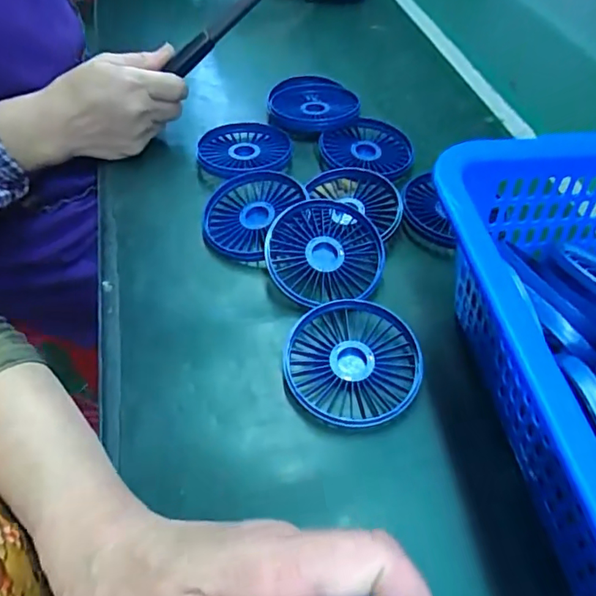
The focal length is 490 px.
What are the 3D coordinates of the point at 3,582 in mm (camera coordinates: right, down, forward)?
(-109, 106, 182)

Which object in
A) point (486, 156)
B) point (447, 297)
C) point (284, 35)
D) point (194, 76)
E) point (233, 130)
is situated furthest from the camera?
point (284, 35)

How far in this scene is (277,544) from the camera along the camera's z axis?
161mm

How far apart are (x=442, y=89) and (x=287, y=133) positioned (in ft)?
0.716

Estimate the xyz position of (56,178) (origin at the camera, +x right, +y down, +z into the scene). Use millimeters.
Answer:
(-279, -138, 568)

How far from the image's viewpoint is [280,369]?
12.97 inches

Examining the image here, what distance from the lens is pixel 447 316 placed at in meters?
0.390

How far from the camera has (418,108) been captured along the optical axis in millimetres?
608

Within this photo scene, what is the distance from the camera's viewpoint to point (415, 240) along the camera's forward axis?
1.378ft

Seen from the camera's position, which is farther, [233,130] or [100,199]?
[233,130]

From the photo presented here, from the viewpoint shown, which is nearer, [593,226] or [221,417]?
[221,417]

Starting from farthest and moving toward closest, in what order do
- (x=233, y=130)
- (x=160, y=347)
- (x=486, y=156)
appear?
(x=233, y=130)
(x=160, y=347)
(x=486, y=156)

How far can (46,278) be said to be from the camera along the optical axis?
22.19 inches

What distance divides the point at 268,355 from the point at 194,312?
0.208ft

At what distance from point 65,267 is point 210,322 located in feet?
0.997

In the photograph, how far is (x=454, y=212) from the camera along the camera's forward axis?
27.0 cm

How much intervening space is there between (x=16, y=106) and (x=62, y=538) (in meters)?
0.366

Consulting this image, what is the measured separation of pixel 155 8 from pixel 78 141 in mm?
497

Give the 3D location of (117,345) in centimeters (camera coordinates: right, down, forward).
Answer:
(-12.5, 3.3, 34.0)

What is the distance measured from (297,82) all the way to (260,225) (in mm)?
208

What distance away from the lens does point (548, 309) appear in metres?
0.269

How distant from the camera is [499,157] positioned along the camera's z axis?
12.10 inches

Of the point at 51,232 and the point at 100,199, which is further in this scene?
the point at 51,232
